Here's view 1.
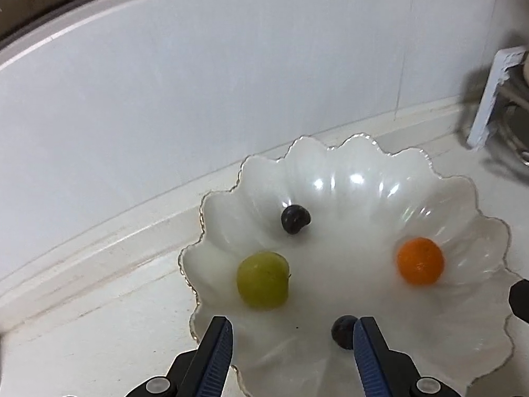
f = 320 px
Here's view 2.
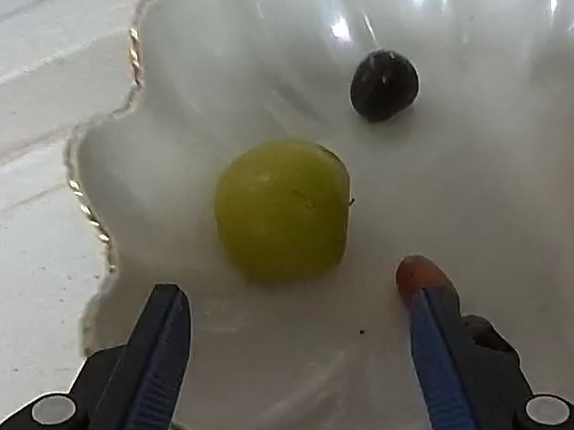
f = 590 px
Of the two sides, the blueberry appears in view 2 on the right.
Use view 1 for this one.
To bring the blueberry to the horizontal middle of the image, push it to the left.
